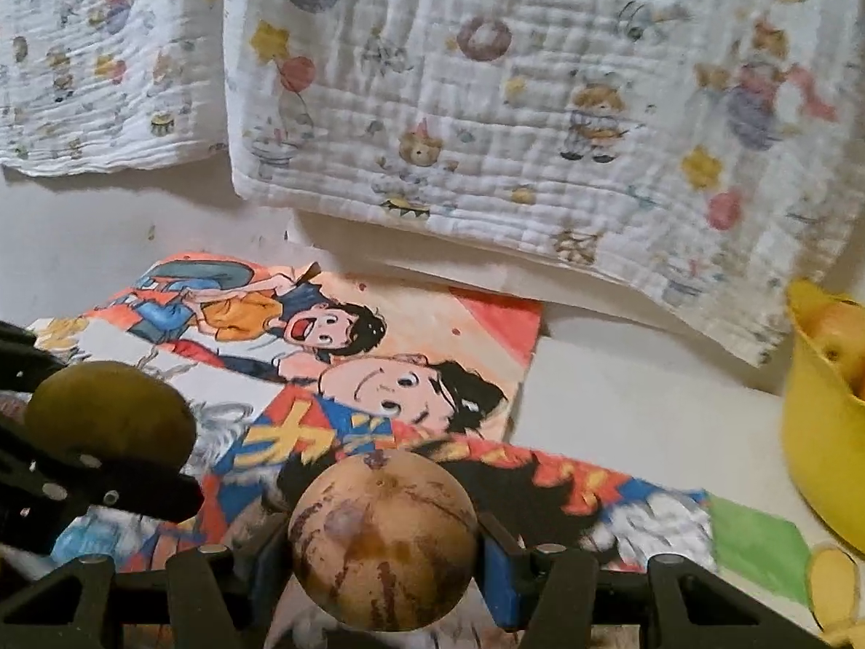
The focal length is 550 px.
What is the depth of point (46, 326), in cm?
39.0
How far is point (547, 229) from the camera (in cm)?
35.0
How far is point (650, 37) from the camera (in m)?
0.25
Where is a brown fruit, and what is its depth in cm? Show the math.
Pixel: (381, 532)
Opposite edges: (290, 540), (476, 540)
Size in pixels = 476 - 290 = 186 px
Physical size ≈ 4.2 cm
Distance from the camera = focal length × physical size / size in pixels = 550 × 4.2 / 186 = 12.4 cm
